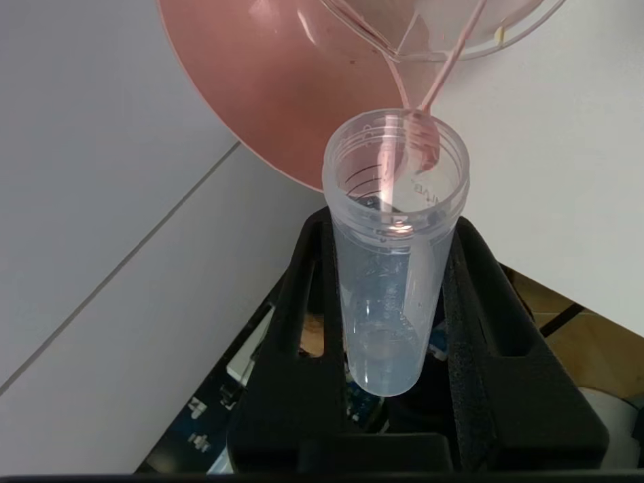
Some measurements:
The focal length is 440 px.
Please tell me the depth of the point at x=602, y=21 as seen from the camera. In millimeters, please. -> ~176 mm
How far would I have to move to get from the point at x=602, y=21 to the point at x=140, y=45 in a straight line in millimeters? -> ~276 mm
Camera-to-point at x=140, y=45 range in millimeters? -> ~303 mm
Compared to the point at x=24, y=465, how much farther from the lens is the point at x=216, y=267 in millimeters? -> ~137 mm
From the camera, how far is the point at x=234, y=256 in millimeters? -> ~577 mm
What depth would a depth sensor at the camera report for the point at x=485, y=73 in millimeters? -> ~232 mm
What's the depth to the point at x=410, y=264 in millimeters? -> ~106 mm
